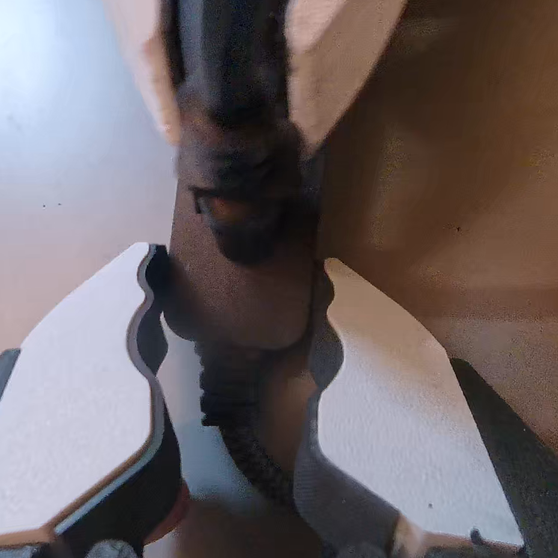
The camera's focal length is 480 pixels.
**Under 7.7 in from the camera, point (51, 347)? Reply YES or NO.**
YES

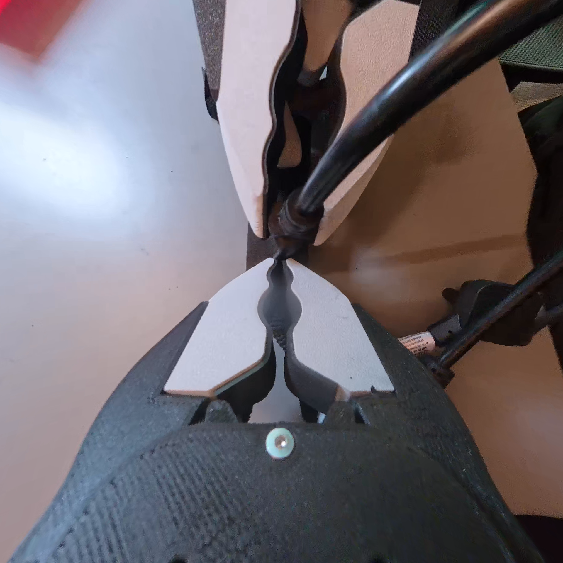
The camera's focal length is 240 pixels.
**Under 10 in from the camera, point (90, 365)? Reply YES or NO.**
YES

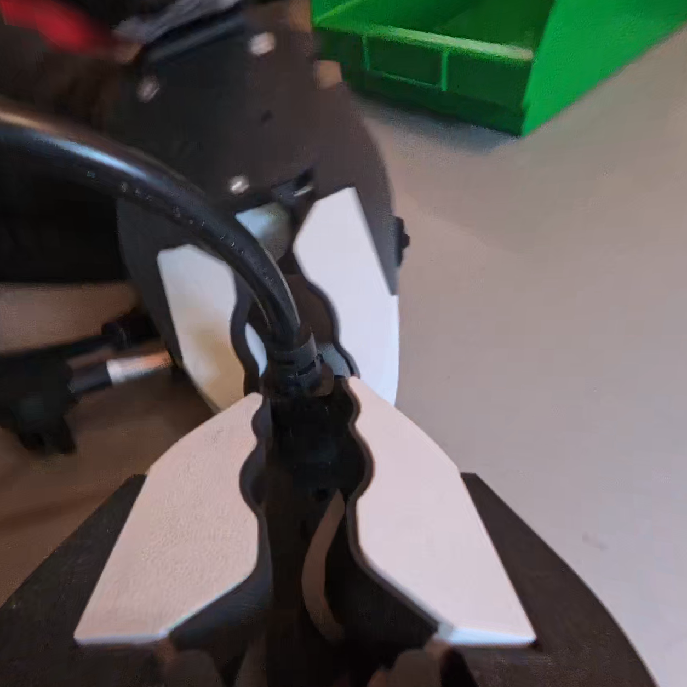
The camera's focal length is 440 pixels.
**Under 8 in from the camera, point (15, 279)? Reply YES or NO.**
NO

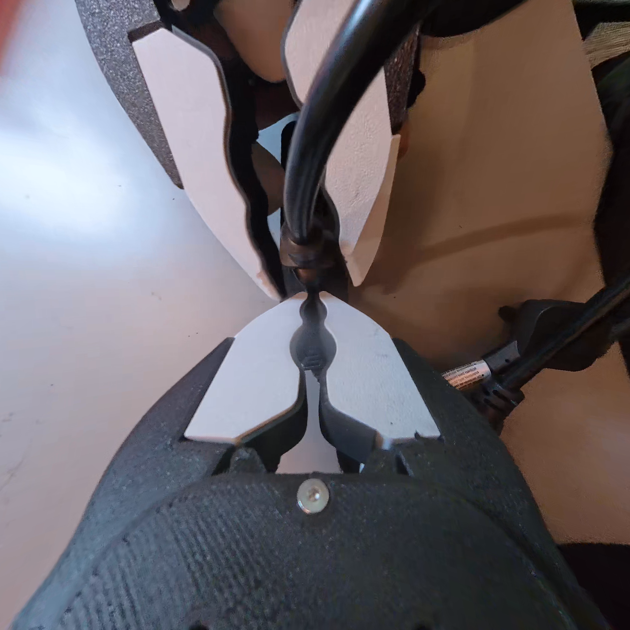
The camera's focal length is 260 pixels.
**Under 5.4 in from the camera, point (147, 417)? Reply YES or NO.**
YES

